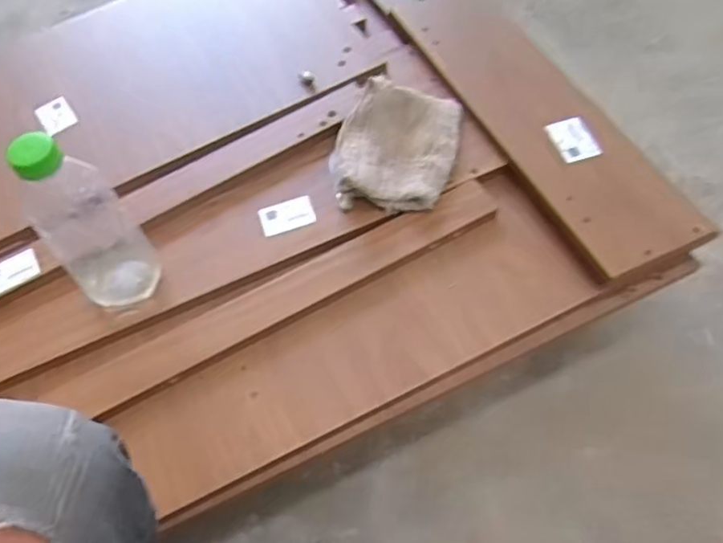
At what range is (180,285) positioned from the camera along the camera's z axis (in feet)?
2.165

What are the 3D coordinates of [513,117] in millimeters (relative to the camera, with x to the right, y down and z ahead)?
(180, -184, 732)

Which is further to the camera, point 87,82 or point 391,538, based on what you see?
point 87,82

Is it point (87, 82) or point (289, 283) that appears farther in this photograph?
point (87, 82)

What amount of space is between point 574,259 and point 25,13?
119.0 cm

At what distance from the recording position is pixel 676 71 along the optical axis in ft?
3.389

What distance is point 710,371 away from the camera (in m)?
0.730

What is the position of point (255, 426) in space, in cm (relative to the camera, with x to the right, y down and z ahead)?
(-10.4, 15.3, 58.9)

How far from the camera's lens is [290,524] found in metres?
0.681

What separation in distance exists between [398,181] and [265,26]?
1.046ft

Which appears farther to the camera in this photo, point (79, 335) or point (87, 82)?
point (87, 82)

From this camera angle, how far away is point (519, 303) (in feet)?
2.075

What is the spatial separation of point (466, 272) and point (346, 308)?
0.448 feet

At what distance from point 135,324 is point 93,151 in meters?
0.261

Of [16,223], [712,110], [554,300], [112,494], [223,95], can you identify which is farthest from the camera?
[712,110]

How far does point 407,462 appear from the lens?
2.327 feet

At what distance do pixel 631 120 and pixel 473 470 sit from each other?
59.7cm

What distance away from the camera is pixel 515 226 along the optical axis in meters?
0.678

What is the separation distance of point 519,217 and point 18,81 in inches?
28.37

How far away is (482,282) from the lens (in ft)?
2.142

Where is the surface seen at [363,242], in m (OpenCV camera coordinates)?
(0.001, -0.032, 0.678)

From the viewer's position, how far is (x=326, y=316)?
2.119 feet

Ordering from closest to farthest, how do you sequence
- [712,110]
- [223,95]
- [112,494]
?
[112,494] < [223,95] < [712,110]
